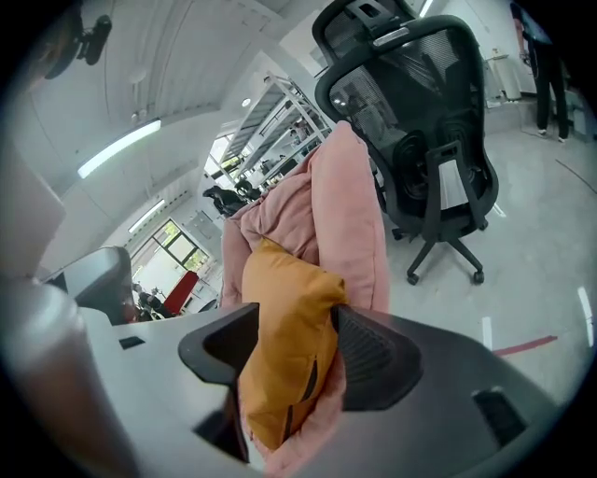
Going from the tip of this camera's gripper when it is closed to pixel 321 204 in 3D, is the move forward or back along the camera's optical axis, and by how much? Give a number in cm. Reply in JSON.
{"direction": "forward", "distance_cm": 9.6}

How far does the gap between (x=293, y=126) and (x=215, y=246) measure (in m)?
4.323

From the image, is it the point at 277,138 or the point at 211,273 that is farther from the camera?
the point at 211,273

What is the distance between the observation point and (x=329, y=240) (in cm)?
16.9

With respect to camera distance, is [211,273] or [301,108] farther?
[211,273]

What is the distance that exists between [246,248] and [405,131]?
0.697 metres

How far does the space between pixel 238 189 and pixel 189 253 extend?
4.315m

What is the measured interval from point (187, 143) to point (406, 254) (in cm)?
403.9

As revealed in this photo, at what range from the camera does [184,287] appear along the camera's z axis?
2164 millimetres

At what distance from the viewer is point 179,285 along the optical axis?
212.3 cm

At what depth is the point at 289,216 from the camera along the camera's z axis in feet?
1.061

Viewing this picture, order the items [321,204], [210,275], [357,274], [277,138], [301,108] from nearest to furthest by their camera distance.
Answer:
1. [357,274]
2. [321,204]
3. [301,108]
4. [277,138]
5. [210,275]

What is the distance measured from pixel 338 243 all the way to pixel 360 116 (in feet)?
1.328

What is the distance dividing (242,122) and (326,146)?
2.311 meters

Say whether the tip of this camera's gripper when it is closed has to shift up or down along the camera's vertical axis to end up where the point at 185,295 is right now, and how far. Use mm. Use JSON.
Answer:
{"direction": "down", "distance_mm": 1069}

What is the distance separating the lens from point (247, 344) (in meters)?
0.074

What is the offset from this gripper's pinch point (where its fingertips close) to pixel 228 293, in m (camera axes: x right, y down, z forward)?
(-0.292, 0.192, 0.432)

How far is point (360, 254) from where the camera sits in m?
0.131

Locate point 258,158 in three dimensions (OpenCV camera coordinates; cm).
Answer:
(-79.4, -155.9, 256.6)

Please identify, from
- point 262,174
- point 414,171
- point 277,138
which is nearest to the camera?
point 414,171

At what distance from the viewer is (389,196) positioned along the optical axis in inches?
18.84

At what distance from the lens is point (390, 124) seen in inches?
11.98

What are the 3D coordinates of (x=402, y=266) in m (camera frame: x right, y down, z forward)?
(0.675, 0.199, 0.783)

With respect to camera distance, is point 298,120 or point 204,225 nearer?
point 298,120

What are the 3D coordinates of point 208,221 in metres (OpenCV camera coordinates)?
(-3.200, -0.505, 4.512)

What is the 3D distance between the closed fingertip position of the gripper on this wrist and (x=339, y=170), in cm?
16.0

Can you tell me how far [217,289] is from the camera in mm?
3752
